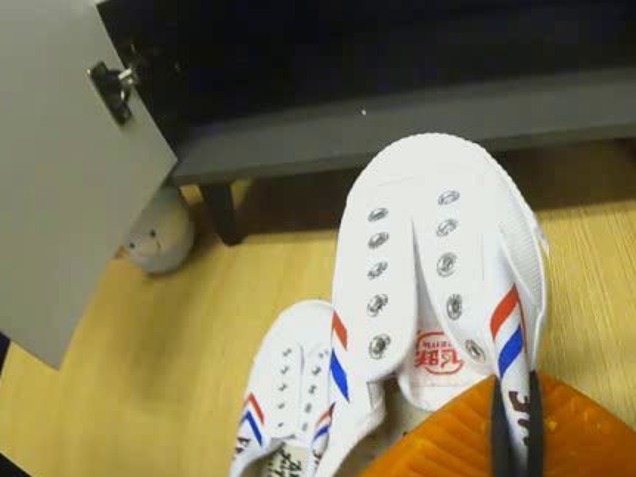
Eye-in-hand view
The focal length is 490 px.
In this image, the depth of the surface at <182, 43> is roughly 48.1 cm.
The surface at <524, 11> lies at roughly 46.7 cm from the camera.
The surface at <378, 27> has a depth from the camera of 55.7 cm.
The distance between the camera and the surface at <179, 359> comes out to 47.8 cm.
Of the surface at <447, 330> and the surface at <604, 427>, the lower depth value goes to the surface at <604, 427>.
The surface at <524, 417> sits 11.0 cm from the camera.
